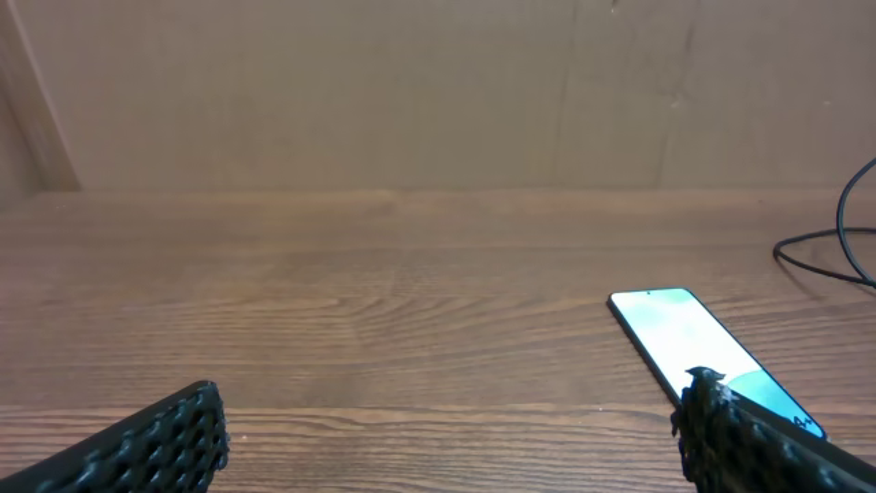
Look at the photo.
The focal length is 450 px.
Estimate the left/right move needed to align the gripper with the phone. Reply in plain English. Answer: About 0.186 m right, I think.
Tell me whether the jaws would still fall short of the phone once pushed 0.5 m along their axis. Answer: no
